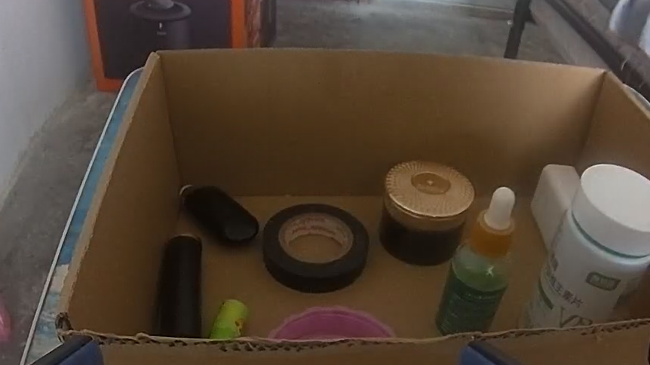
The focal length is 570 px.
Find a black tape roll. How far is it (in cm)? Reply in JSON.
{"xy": [331, 223], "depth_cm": 34.8}
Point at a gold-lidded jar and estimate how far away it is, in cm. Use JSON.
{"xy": [427, 200], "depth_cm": 32.2}
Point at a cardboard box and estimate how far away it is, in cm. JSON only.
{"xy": [280, 128], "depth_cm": 35.6}
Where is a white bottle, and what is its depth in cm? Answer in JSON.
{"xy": [611, 230], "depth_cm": 21.8}
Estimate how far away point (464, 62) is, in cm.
33.0
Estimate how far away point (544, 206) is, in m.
0.35
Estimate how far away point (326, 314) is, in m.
0.28
